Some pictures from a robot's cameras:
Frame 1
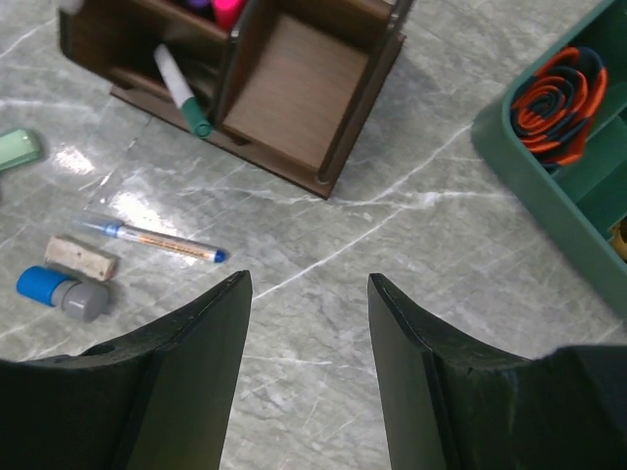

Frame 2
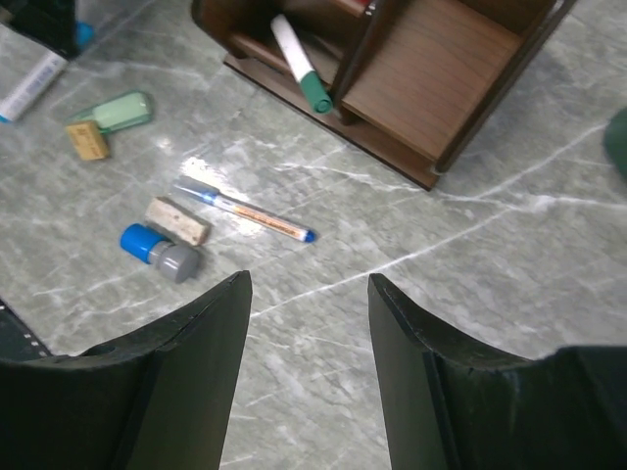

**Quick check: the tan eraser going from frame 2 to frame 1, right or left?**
Left

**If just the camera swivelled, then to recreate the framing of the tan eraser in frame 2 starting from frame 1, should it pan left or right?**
Left

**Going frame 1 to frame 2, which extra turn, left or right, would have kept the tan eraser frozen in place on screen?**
Right

